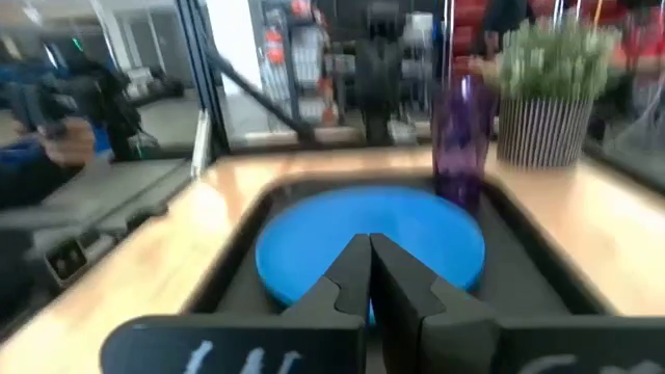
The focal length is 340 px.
Prompt: Along the viewing direction, how far away is the spot at (616, 133) in mm? Leave out the unit.
Response: 2780

Prompt: The spot at (68, 284) further away than the spot at (217, 222)? True or false?
Response: False

Prompt: The spot at (544, 144) — depth in mm? Leave out the unit.
Response: 528

Prompt: Is the spot at (60, 354) nearer the camera than the spot at (567, 180) is? True or false?
Response: True

Prompt: From the camera, how far is the spot at (268, 183) in mm? Leave out the unit.
Response: 620

